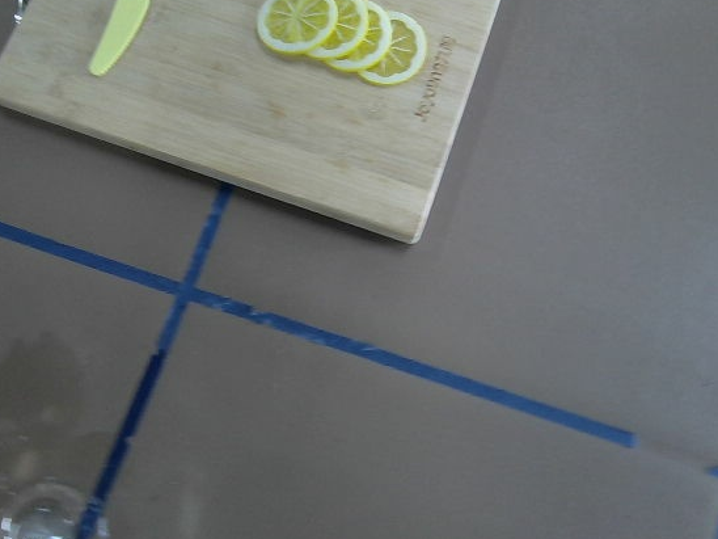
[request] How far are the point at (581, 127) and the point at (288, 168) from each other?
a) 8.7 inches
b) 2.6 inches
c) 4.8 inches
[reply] a
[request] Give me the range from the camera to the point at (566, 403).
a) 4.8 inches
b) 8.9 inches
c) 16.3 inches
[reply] c
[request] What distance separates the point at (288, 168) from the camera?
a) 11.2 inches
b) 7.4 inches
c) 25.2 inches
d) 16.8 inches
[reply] d
